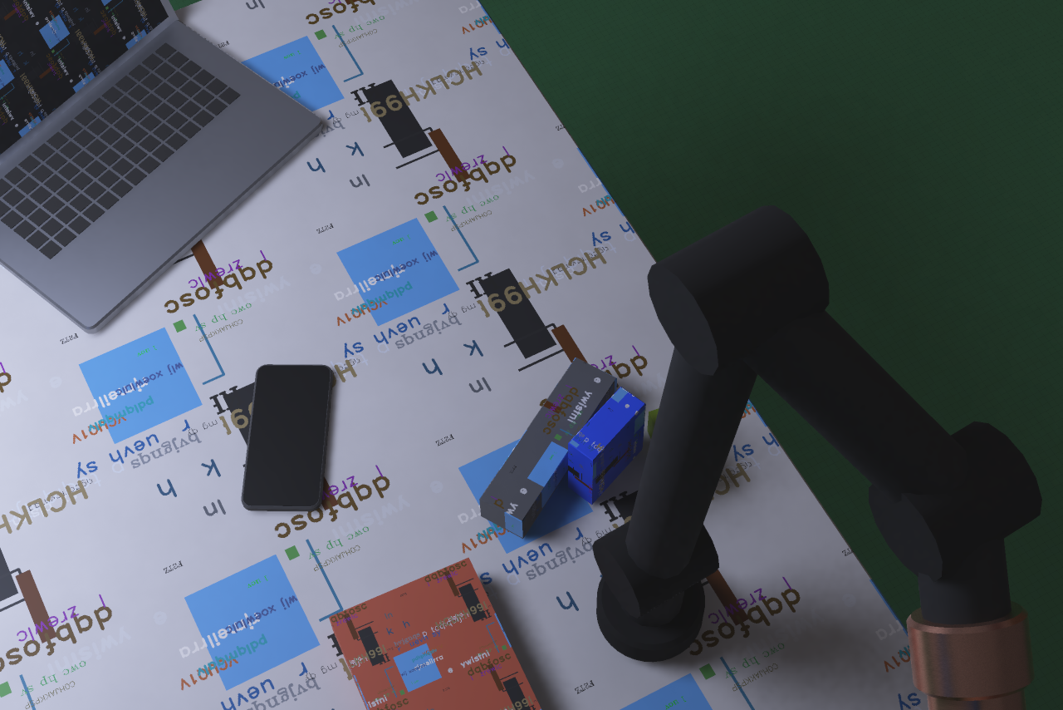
[request] What distance separates the box located at (545, 449) from the camera?
(A) 1.55 m (B) 0.83 m (C) 0.45 m (D) 2.88 m
[reply] A
[request] What distance separates the phone located at (287, 438) from the camera?
(A) 0.91 m (B) 1.59 m
[reply] B
[request] What distance separates the spot at pixel (643, 219) from the camera?
(A) 4.91 m (B) 2.76 m
[reply] B
[request] What distance separates the laptop located at (124, 146) from the camera?
(A) 1.17 m (B) 0.78 m (C) 1.76 m (D) 0.52 m
[reply] C
[request] What distance separates the spot at pixel (138, 442) from the camera?
(A) 1.60 m (B) 4.12 m (C) 2.57 m (D) 1.00 m
[reply] A
[request] What distance separates the spot at pixel (889, 438) from the camera?
(A) 0.58 m (B) 1.01 m
[reply] B
